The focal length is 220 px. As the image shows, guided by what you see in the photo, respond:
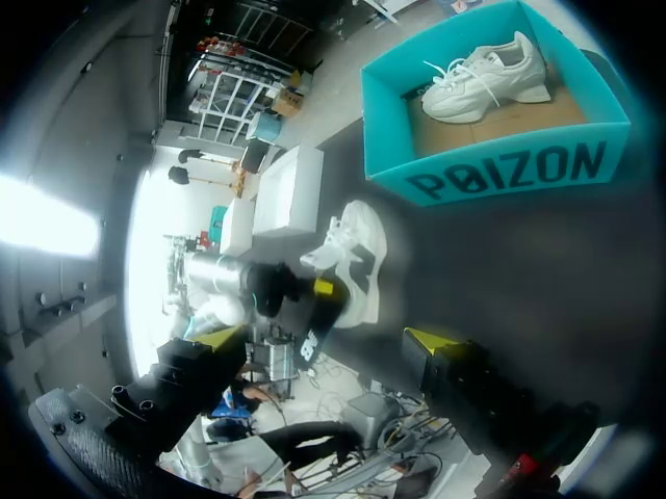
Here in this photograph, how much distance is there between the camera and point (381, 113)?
1.154 feet

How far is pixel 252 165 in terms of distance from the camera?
1.739m

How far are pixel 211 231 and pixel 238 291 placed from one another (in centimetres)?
165.6

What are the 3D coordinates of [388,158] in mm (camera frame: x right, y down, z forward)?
(109, -161, 349)

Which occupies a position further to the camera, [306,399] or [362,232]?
[306,399]

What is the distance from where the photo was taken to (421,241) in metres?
0.396

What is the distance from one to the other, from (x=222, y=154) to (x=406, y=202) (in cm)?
496.7

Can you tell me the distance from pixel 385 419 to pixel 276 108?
12.332ft

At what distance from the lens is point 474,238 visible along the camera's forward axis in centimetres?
30.9

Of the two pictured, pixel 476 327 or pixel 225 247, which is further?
pixel 225 247

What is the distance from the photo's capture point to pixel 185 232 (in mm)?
3840

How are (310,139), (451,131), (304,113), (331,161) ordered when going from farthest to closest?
(304,113), (310,139), (331,161), (451,131)

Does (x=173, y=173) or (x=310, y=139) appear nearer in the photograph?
(x=310, y=139)

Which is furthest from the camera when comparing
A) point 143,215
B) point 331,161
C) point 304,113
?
point 143,215

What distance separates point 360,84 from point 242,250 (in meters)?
1.977

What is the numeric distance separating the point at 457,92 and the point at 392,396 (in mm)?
1370

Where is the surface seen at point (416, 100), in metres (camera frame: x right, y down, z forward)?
(0.214, -0.356, 0.397)

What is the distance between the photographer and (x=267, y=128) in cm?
326.8

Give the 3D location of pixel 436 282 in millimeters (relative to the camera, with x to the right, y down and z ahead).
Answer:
(200, 57, 361)

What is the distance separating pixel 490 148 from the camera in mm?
168

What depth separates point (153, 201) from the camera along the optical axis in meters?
3.454

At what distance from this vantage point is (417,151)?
40.1cm

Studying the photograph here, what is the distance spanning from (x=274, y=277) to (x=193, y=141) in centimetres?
507.4
